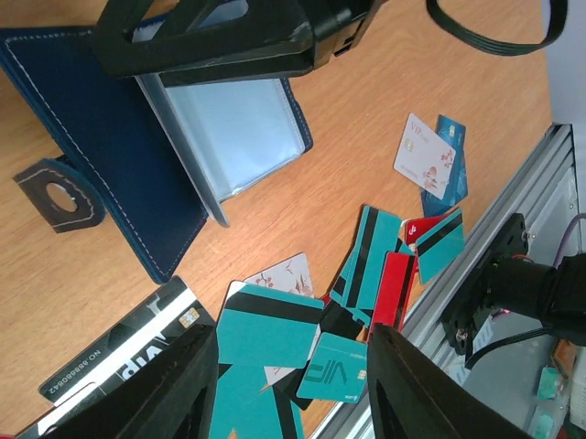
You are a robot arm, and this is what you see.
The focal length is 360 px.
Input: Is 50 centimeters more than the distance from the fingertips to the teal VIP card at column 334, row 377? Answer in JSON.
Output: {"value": true}
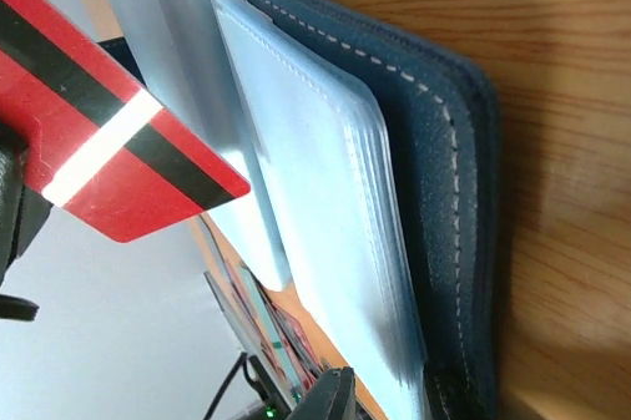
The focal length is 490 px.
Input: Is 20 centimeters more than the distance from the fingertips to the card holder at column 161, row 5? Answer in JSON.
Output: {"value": true}
